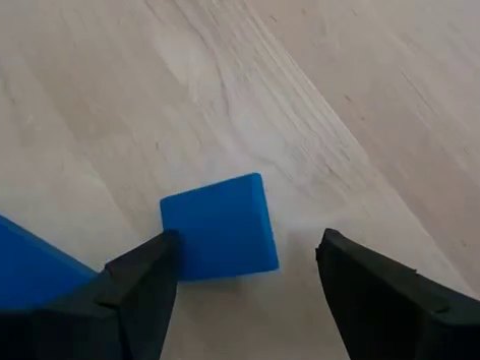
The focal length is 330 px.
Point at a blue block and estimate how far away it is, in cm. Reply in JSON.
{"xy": [218, 215], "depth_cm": 10.8}
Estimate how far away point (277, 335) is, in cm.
12.0
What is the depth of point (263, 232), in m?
0.103
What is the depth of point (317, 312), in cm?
12.2
